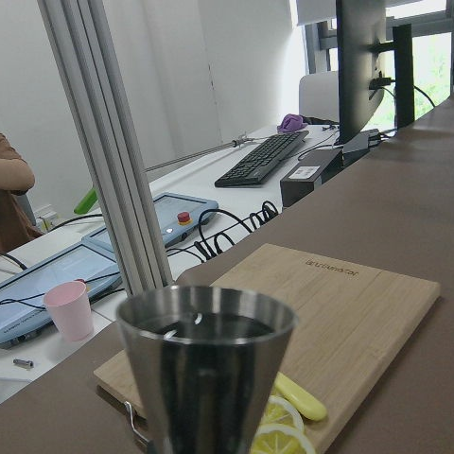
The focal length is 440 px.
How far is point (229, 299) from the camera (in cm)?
13.5
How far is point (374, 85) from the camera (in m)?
1.10
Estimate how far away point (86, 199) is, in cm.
121.7
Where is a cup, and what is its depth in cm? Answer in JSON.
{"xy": [66, 300], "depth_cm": 77.2}
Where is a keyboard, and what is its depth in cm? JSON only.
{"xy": [250, 172], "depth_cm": 125.5}
